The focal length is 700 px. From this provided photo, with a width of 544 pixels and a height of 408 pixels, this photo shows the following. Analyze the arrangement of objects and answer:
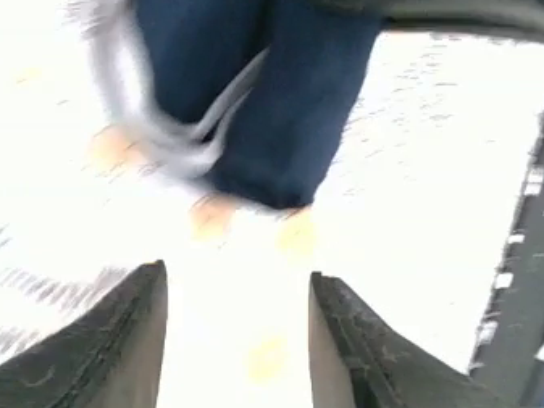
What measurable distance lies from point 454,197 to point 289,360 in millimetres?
101

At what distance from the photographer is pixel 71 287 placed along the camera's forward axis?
21.2cm

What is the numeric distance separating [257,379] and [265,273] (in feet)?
0.133

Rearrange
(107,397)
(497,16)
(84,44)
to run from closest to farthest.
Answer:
1. (107,397)
2. (497,16)
3. (84,44)

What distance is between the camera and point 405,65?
27.3 centimetres

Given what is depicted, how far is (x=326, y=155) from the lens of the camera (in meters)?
0.222

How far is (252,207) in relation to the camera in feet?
0.801

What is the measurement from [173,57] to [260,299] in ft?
0.304

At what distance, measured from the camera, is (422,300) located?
29.9 centimetres

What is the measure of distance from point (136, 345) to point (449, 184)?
0.219 metres

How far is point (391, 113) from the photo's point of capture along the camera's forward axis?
0.273 metres

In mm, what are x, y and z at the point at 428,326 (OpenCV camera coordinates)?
(68, 53, 304)

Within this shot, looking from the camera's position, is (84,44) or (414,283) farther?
(414,283)

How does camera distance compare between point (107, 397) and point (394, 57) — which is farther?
point (394, 57)

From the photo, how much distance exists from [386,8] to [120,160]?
9.1cm

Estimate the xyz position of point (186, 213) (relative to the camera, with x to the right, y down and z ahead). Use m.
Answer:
(-0.029, 0.003, 0.230)

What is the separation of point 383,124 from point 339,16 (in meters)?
0.068

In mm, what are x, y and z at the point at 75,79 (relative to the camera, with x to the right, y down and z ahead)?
(-58, -37, 203)

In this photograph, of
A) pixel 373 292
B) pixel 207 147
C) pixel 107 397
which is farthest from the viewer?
pixel 373 292

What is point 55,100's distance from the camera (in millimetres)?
201

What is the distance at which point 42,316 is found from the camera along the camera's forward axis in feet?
0.685

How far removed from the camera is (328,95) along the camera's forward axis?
0.705 feet

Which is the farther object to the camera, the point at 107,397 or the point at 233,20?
the point at 233,20
